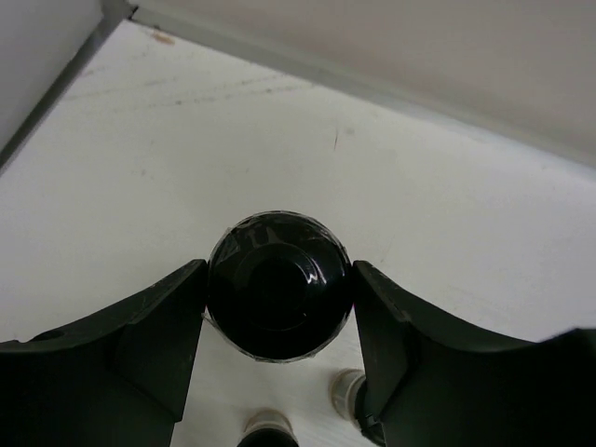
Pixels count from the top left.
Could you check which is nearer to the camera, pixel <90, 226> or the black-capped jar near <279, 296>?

The black-capped jar near <279, 296>

